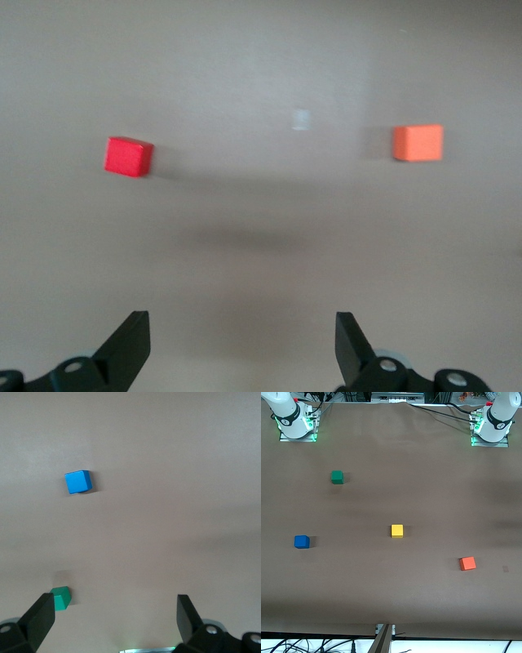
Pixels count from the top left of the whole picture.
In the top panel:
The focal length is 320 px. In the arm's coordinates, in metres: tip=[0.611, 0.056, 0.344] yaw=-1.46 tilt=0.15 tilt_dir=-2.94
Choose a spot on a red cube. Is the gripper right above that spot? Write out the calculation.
Red cube: pixel (129, 156)
Where the gripper would land: (253, 184)
Gap right in the picture ~ -0.176 m
Gap up in the picture ~ 0.054 m
Picture right, in the arm's axes = (cos(yaw), sin(yaw)) = (cos(-1.46), sin(-1.46)) = (0.111, -0.994)
Picture up, in the arm's axes = (-sin(yaw), cos(yaw)) = (0.994, 0.111)
Move = gap right * picture right + gap up * picture up = -0.176 * (0.111, -0.994) + 0.054 * (0.994, 0.111) = (0.034, 0.181) m
Target = tip + move = (0.611, 0.056) + (0.034, 0.181) = (0.645, 0.237) m
Length of the move = sqrt(0.034**2 + 0.181**2) = 0.184 m
Lined up (within 0.02 m)? 0.184 >= 0.02, so no
